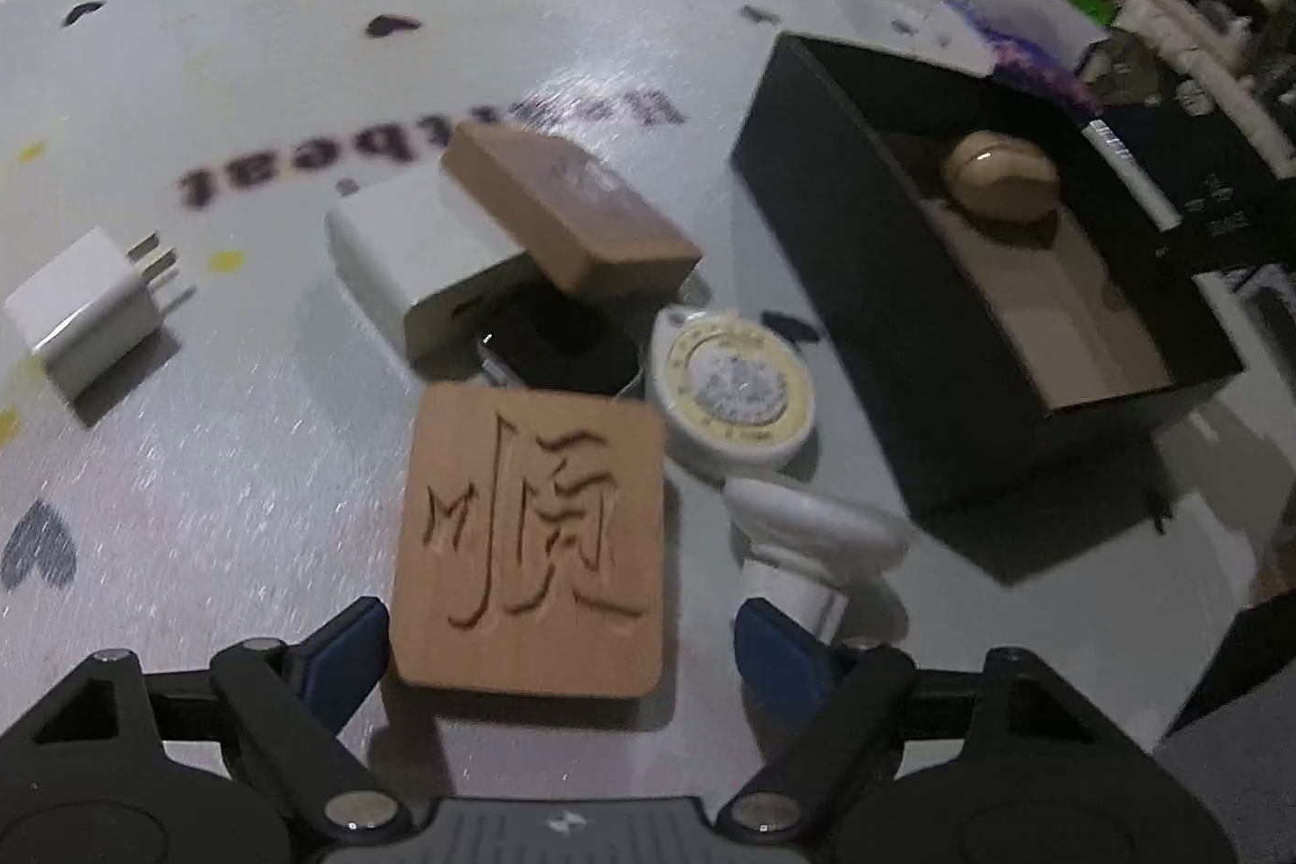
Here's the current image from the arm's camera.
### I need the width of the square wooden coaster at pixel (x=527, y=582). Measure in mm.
It measures about 59 millimetres.

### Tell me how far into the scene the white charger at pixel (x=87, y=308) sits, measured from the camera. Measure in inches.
6 inches, roughly.

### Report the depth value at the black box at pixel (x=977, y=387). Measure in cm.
Maybe 16 centimetres.

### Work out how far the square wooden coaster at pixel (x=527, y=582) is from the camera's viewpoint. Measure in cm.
It's 15 centimetres away.

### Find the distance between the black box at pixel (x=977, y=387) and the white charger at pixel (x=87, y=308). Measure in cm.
My estimate is 25 centimetres.

